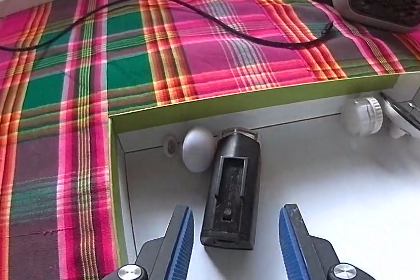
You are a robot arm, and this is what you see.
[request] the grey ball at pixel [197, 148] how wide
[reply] A grasp on the grey ball at pixel [197, 148] requires a jaw opening of about 18 mm.
